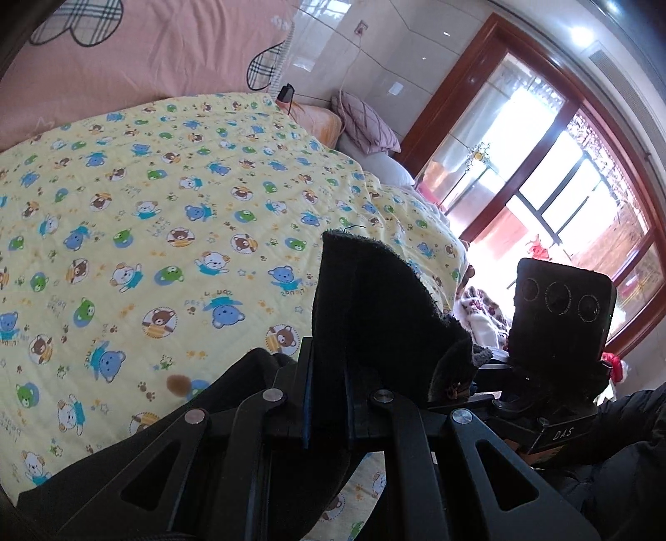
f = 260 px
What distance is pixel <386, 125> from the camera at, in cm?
~128.7 cm.

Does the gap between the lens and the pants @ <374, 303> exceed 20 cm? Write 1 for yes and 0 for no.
0

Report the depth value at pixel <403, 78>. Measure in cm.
~128.7 cm.

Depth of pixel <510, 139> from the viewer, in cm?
~132.8 cm.

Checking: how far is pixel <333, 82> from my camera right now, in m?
~1.138 m.

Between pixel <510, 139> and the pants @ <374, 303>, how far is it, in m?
~2.114 m.

